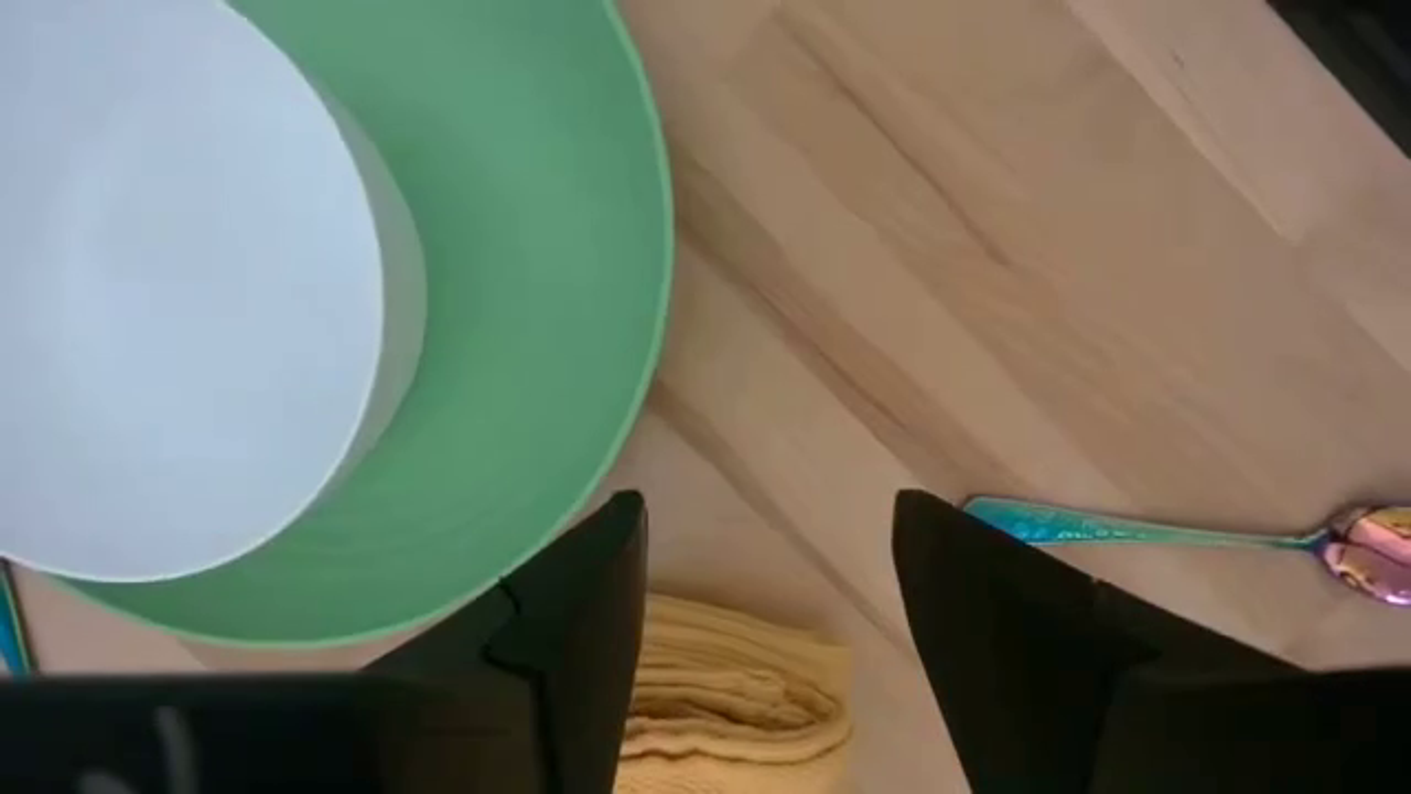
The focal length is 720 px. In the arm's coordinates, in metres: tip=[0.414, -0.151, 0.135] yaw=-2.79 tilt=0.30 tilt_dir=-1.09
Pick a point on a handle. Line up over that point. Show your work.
Handle: at (1046, 526)
Going straight down, the gripper lands at: (759, 439)
Error right in the picture ≈ 0.098 m
Error up in the picture ≈ -0.031 m
Picture right, in the arm's axes = (cos(yaw), sin(yaw)) = (cos(-2.79), sin(-2.79)) = (-0.939, -0.344)
Picture up, in the arm's axes = (-sin(yaw), cos(yaw)) = (0.344, -0.939)
Move = error right × picture right + error up × picture up = 0.098 × (-0.939, -0.344) + (-0.031) × (0.344, -0.939) = (-0.103, -0.005) m
New position = tip + move = (0.414, -0.151) + (-0.103, -0.005) = (0.311, -0.156) m
Length of the move = √((-0.103)² + (-0.005)²) = 0.103 m
Lined up before moving (within 0.02 m)? 0.103 ≥ 0.02, so no
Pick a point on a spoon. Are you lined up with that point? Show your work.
Spoon: at (1359, 543)
Going straight down, the gripper lands at: (759, 439)
Error right in the picture ≈ 0.197 m
Error up in the picture ≈ -0.035 m
Picture right, in the arm's axes = (cos(yaw), sin(yaw)) = (cos(-2.79), sin(-2.79)) = (-0.939, -0.344)
Picture up, in the arm's axes = (-sin(yaw), cos(yaw)) = (0.344, -0.939)
Move = error right × picture right + error up × picture up = 0.197 × (-0.939, -0.344) + (-0.035) × (0.344, -0.939) = (-0.197, -0.035) m
New position = tip + move = (0.414, -0.151) + (-0.197, -0.035) = (0.217, -0.186) m
Length of the move = √((-0.197)² + (-0.035)²) = 0.200 m
Lined up (within 0.02 m)? 0.200 ≥ 0.02, so no
